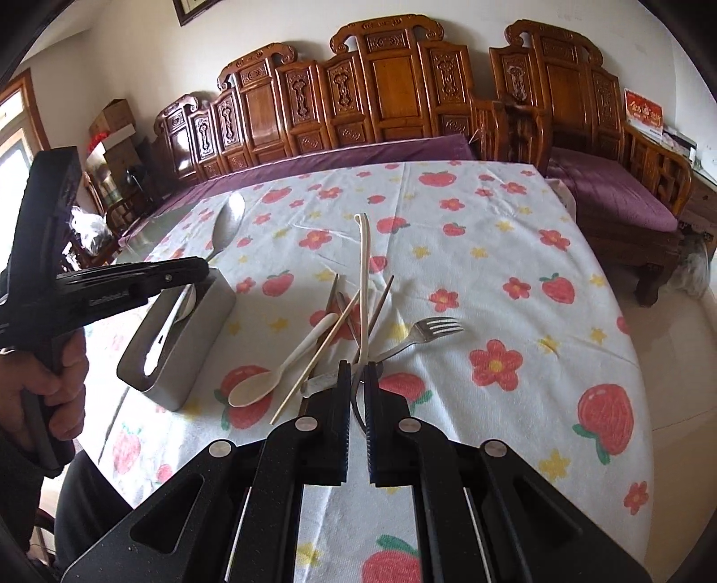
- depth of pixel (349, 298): 34.0 centimeters
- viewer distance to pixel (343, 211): 49.1 centimeters
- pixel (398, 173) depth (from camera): 56.8 centimeters
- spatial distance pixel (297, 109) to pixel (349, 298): 125.8 centimeters
